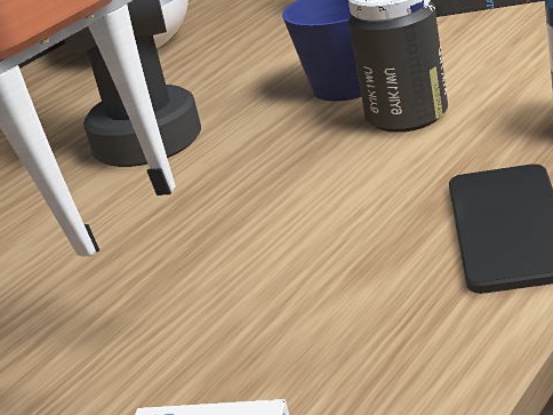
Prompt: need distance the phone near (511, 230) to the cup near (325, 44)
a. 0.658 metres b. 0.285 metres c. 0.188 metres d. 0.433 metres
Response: b.

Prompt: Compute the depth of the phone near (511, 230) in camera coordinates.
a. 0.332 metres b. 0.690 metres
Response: b.

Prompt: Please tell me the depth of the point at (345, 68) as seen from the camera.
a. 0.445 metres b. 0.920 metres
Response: b.

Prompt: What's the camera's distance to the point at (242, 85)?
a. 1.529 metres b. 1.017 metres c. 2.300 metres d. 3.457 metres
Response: b.

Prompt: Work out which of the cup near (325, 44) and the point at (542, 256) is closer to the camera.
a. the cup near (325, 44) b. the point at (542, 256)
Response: b.

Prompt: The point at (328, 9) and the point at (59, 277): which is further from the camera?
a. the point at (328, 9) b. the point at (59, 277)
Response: a.

